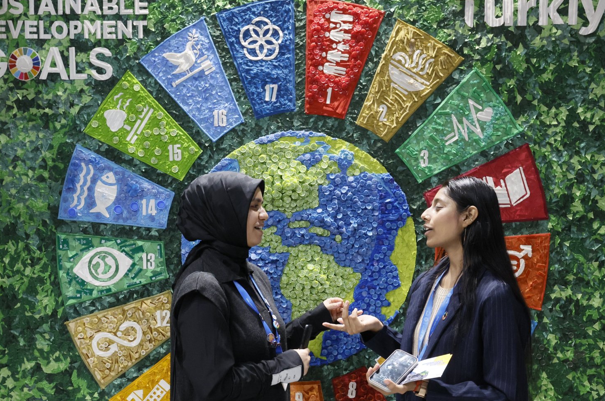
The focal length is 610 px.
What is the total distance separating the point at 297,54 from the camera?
7.10 feet

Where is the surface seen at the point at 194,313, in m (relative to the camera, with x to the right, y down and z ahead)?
(-0.27, 0.28, 1.49)

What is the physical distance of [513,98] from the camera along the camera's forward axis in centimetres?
212

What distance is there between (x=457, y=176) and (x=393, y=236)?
1.00 feet

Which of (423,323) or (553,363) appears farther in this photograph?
(553,363)

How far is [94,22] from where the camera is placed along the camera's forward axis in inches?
85.6

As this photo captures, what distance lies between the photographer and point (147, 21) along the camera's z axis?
2.17 m

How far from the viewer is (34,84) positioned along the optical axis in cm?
218

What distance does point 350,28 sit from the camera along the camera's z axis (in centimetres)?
214

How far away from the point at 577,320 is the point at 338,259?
86 cm

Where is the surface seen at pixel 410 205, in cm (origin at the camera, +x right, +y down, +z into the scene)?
(38, 2, 215)

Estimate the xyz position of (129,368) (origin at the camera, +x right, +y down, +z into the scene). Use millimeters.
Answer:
(-615, 599, 2156)

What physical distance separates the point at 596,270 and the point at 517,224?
12.4 inches

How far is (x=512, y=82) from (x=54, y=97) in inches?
64.1

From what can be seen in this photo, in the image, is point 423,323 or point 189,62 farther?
point 189,62

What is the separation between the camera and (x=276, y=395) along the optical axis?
5.35 feet

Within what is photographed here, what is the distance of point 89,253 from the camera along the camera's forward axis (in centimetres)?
216

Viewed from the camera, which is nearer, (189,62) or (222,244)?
(222,244)

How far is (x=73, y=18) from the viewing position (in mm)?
2179

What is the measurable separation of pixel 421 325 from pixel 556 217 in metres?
0.77

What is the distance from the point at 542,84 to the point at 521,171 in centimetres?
31
